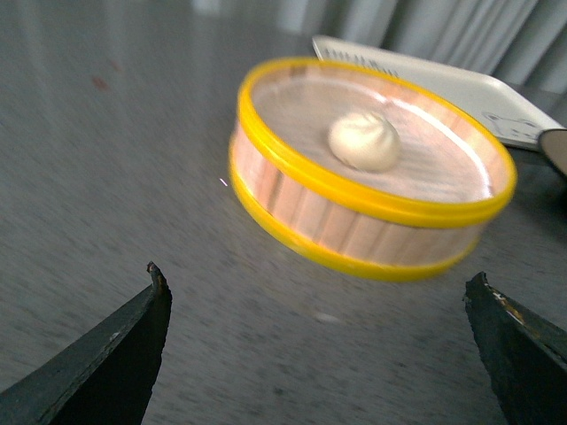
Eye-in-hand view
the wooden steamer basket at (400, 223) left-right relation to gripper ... right
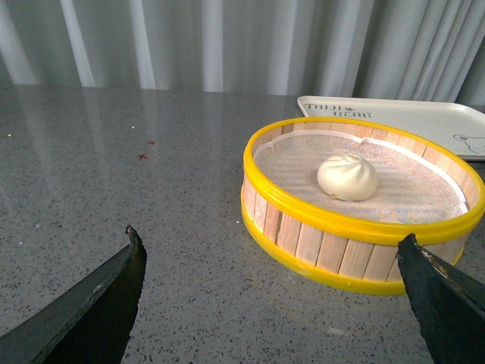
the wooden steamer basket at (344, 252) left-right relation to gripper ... right
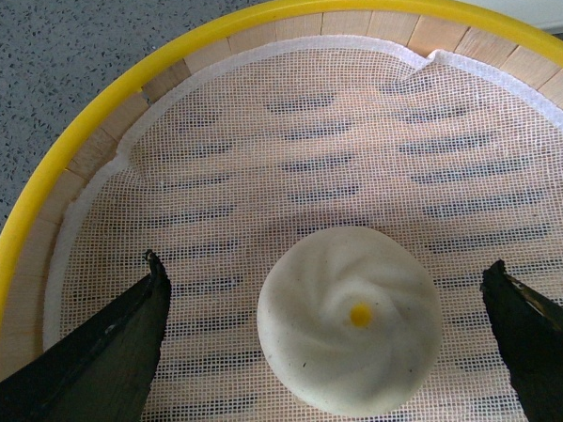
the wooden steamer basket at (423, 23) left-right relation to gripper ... right
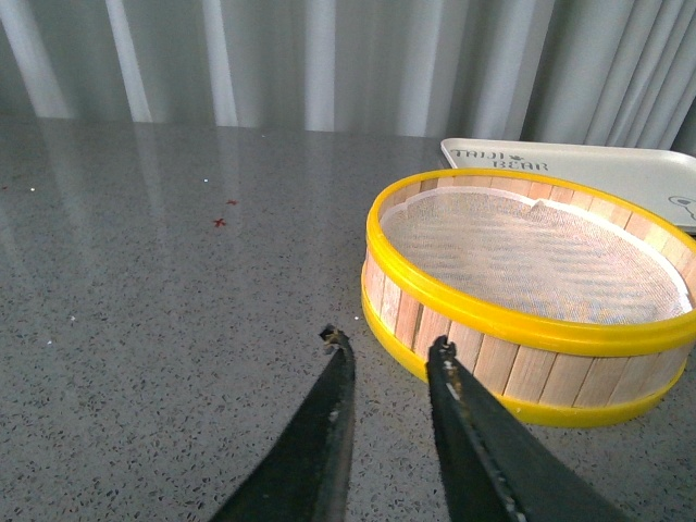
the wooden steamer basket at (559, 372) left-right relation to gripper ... right
